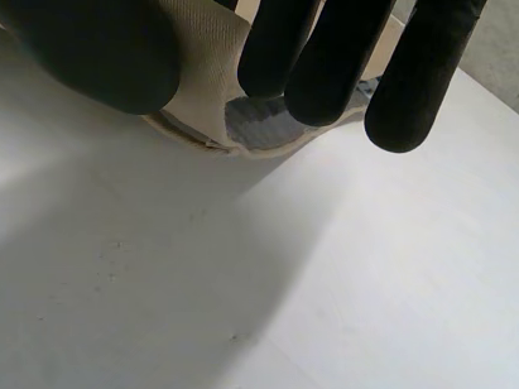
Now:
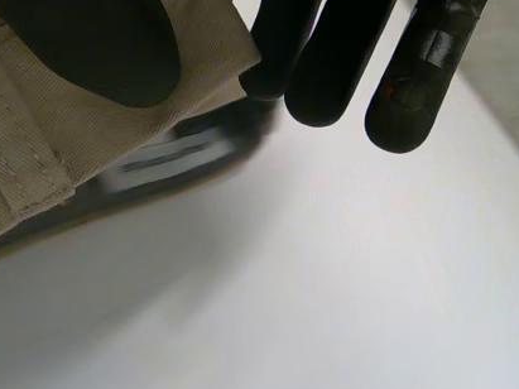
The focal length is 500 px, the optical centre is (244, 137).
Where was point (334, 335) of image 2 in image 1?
[457, 322]
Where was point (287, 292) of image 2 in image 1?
[397, 285]
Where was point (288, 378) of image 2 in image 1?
[434, 375]
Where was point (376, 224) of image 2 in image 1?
[448, 206]
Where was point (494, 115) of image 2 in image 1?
[499, 96]
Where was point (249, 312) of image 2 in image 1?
[371, 312]
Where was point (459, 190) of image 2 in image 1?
[501, 165]
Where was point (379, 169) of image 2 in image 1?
[428, 155]
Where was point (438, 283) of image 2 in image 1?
out of view
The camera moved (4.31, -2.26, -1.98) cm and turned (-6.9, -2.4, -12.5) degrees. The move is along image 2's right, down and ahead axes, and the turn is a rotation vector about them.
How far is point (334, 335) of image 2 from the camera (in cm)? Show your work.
Same point in image 1: (457, 322)
Lens distortion: small
Without the rotation = (457, 322) rotated by (6.9, 2.4, 12.5) degrees = (435, 301)
Shift in x = 435 − 334 = 101 px
Pixels from centre = 435 − 244 = 191 px
Depth = (focal length × move right − pixels from centre × move ahead) ÷ shift = (500 × 4.31 − 191 × (-1.98)) ÷ 101 = (2155 − (-378.18)) ÷ 101 = 2533.18 ÷ 101 = 25.1 cm
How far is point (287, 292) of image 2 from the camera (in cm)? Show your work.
Same point in image 1: (397, 285)
Lens distortion: small
Without the rotation = (397, 285) rotated by (6.9, 2.4, 12.5) degrees = (386, 254)
Shift in x = 386 − 287 = 99 px
Pixels from centre = 386 − 244 = 142 px
Depth = (focal length × move right − pixels from centre × move ahead) ÷ shift = (500 × 4.31 − 142 × (-1.98)) ÷ 99 = (2155 − (-281.16)) ÷ 99 = 2436.16 ÷ 99 = 24.6 cm
